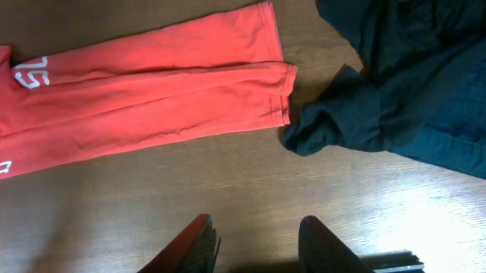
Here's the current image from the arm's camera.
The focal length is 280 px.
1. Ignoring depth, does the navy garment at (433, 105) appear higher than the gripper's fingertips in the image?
yes
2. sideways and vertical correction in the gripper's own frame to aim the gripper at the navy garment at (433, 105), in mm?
right by 214 mm, down by 40 mm
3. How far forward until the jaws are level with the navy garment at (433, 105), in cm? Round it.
24 cm
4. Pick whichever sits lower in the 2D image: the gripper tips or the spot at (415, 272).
the spot at (415, 272)
